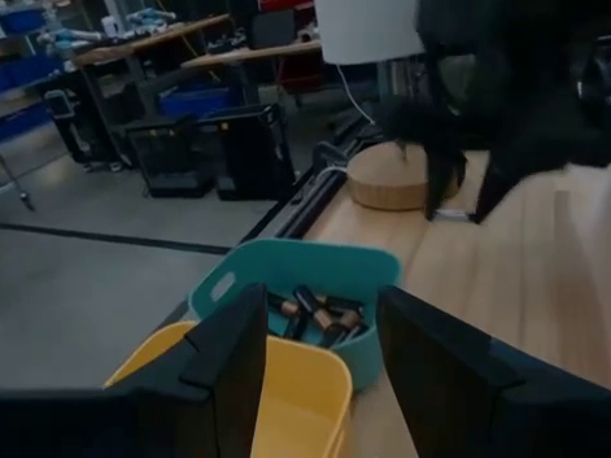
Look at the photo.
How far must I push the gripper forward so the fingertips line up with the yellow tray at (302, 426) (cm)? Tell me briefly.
Still 11.8 centimetres.

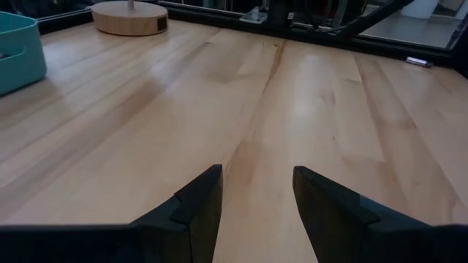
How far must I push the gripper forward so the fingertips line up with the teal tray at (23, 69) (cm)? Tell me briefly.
Still 16.2 centimetres.

